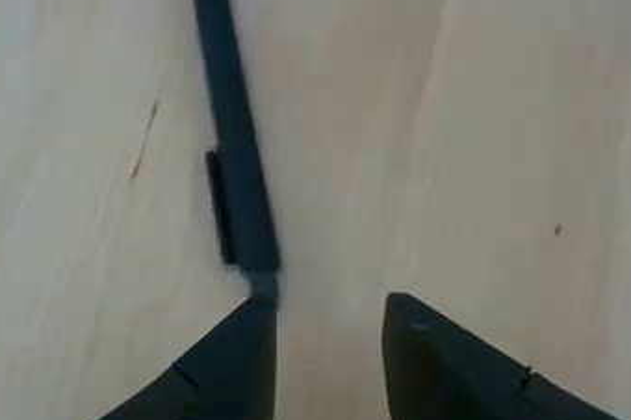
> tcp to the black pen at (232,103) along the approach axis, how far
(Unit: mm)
58 mm.
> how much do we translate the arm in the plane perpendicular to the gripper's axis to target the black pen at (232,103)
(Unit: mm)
22 mm left / 31 mm up.
